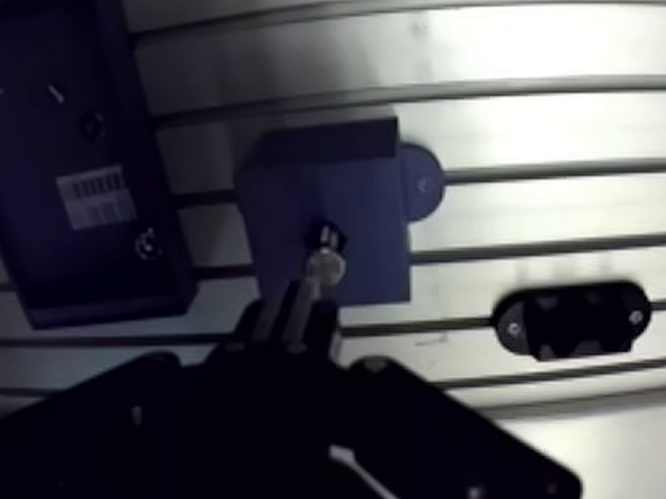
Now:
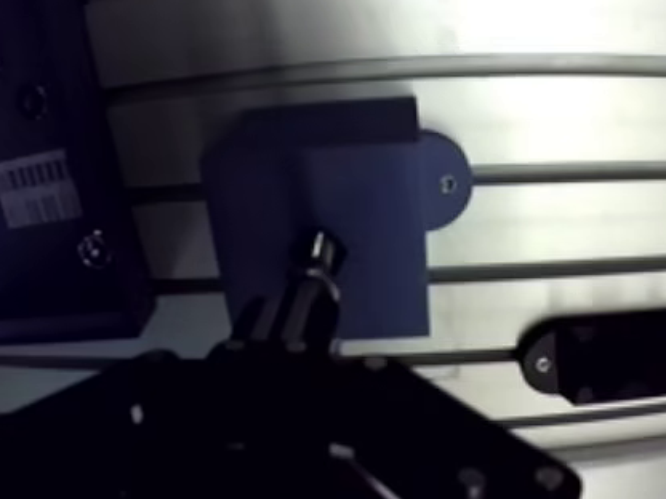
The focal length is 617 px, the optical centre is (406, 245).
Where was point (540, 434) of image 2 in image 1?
[516, 391]
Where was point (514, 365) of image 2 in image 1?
[491, 330]
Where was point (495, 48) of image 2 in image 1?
[462, 77]
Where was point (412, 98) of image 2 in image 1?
[394, 118]
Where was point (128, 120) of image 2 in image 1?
[172, 141]
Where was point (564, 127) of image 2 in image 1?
[520, 136]
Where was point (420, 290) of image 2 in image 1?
[403, 270]
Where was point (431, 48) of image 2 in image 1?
[411, 79]
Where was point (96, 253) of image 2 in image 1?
[149, 248]
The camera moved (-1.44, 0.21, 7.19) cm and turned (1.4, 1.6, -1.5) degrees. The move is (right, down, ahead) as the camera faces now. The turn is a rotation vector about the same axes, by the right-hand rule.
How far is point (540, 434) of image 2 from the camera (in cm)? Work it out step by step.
Match in image 1: (516, 391)
Lens distortion: too large to triangulate
Depth by eye ≈ 34.2 cm
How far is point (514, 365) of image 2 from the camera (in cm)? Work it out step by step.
Match in image 1: (491, 330)
Lens distortion: small
With the camera's turn undone = (491, 330) rotated by (-1.4, -1.6, 1.5) degrees = (471, 347)
Shift in x = 471 − 514 = -43 px
Pixels from centre = 471 − 406 = 65 px
Depth = (focal length × move right − pixels from centre × move ahead) ÷ shift = (617 × (-1.44) − 65 × 7.19) ÷ (-43) = (-888.48 − 467.35) ÷ (-43) = -1355.83 ÷ (-43) = 31.5 cm
